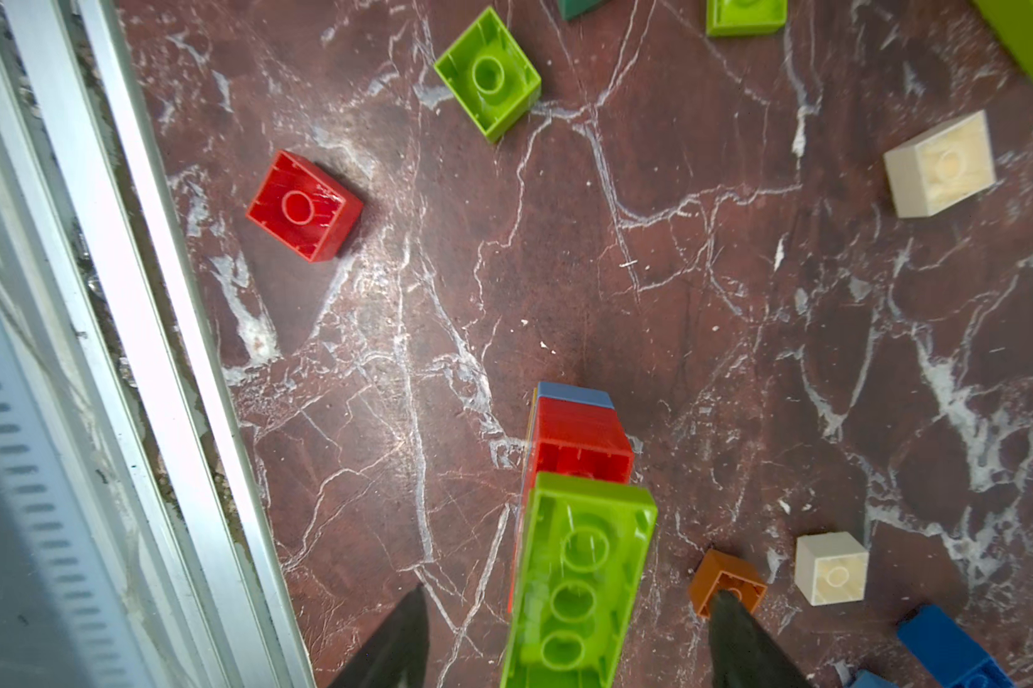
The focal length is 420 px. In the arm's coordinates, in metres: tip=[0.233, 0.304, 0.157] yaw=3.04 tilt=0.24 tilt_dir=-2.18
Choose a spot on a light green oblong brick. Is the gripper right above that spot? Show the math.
Light green oblong brick: pixel (577, 586)
Going straight down, the gripper lands at: (561, 554)
Error right in the picture ≈ 0.004 m
Error up in the picture ≈ -0.010 m
Picture right, in the arm's axes = (cos(yaw), sin(yaw)) = (cos(3.04), sin(3.04)) = (-0.995, 0.101)
Picture up, in the arm's axes = (-sin(yaw), cos(yaw)) = (-0.101, -0.995)
Move = error right × picture right + error up × picture up = 0.004 × (-0.995, 0.101) + (-0.010) × (-0.101, -0.995) = (-0.003, 0.010) m
New position = tip + move = (0.233, 0.304) + (-0.003, 0.010) = (0.230, 0.314) m
Distance to move = √((-0.003)² + 0.010²) = 0.010 m
Lined up (within 0.02 m)? 0.010 < 0.02, so yes
